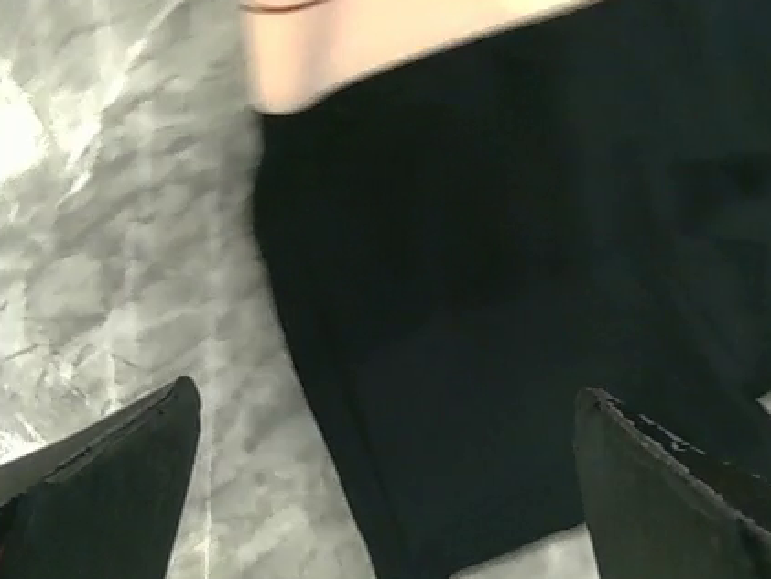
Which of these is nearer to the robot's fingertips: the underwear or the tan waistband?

The tan waistband.

